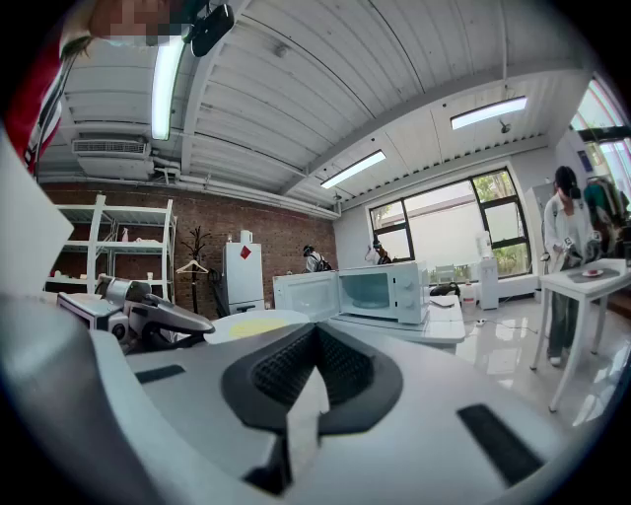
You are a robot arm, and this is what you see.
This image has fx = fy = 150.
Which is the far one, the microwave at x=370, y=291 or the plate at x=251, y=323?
the microwave
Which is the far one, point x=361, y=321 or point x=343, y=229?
point x=343, y=229
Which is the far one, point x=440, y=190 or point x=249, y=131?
point x=440, y=190
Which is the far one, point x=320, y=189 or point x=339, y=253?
point x=339, y=253
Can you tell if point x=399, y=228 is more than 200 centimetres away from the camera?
yep
